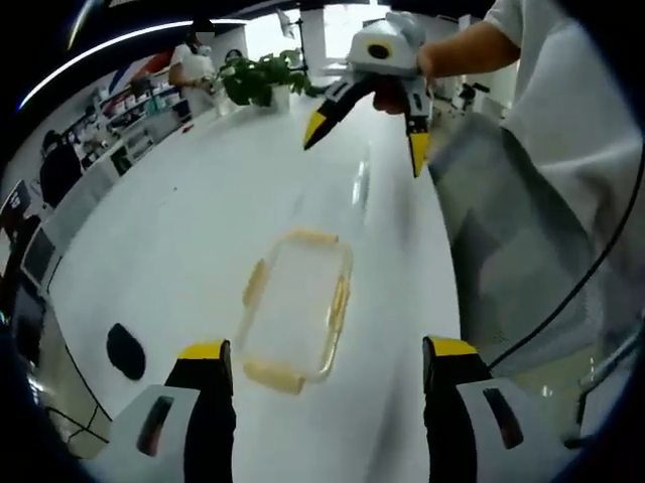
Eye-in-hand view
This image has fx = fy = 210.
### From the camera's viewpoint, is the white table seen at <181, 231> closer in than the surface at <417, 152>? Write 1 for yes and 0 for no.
0

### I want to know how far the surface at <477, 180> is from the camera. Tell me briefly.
The depth is 306 mm.

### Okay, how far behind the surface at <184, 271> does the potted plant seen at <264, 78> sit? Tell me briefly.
Approximately 326 mm.

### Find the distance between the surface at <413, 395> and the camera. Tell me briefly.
165 mm or so.

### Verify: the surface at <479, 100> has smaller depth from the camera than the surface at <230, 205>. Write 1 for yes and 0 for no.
0

